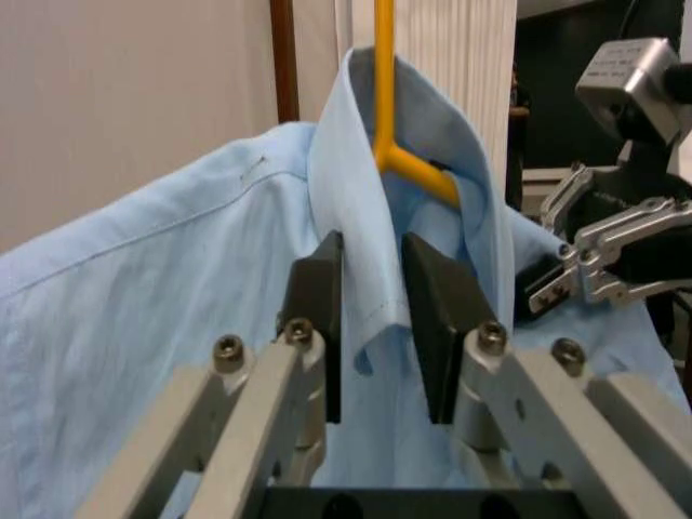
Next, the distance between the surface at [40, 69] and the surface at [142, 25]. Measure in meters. 0.173 meters
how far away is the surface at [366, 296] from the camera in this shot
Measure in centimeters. 13.3 centimeters
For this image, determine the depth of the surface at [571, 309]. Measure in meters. 0.241 meters
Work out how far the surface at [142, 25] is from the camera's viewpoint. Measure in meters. 0.612 meters
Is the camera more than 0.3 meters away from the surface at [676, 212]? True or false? False
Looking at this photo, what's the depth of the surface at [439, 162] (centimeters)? 19.0 centimeters
